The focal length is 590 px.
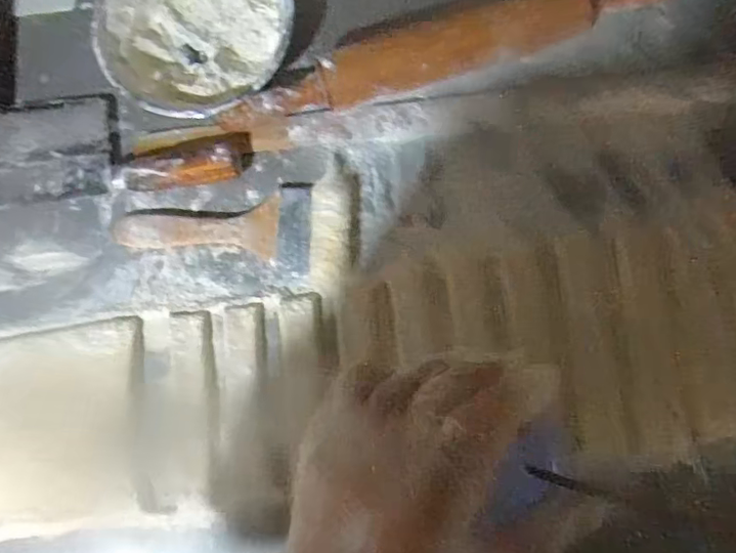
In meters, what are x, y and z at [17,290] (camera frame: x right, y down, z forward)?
(-0.287, 0.011, 0.479)

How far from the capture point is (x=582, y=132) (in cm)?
47.6

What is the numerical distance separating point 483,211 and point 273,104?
0.188 m

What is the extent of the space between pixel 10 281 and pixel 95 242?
0.078 meters

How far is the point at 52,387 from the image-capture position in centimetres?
47.2

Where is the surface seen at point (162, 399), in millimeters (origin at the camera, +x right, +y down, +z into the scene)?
(-163, 97, 468)

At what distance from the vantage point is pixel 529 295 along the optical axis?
1.511ft

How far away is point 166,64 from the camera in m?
0.492

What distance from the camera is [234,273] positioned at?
18.80 inches

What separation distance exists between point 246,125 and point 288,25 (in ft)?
0.281

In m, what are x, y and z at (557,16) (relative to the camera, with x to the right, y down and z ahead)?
(0.146, -0.201, 0.452)

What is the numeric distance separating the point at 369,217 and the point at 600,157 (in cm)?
18.9

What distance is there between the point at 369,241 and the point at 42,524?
0.343 metres

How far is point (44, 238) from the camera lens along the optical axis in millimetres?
481

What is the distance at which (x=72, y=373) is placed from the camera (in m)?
0.471

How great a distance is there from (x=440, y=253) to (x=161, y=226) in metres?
0.229

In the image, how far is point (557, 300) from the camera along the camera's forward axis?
17.90 inches

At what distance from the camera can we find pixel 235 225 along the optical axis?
1.565 feet
